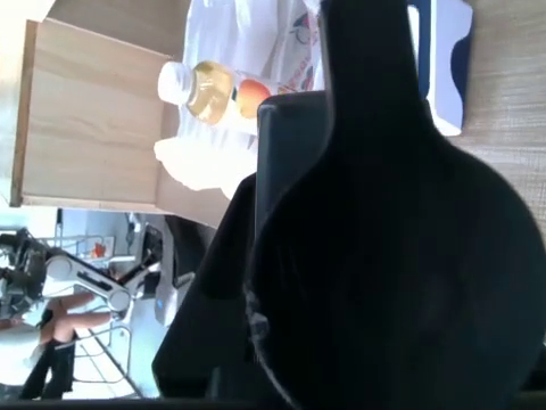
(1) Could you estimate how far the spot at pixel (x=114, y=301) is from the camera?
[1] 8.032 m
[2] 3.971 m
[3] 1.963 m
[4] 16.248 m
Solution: 3
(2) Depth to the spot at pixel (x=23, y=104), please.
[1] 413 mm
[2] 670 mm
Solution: 2
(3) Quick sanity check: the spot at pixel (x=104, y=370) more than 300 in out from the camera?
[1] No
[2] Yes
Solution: 1
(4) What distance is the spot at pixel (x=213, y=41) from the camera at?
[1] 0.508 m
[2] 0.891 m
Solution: 1
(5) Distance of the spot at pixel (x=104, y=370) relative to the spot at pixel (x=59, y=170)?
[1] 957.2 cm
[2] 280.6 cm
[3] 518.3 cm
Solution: 2
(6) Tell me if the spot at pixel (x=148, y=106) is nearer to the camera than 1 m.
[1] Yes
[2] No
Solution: 1
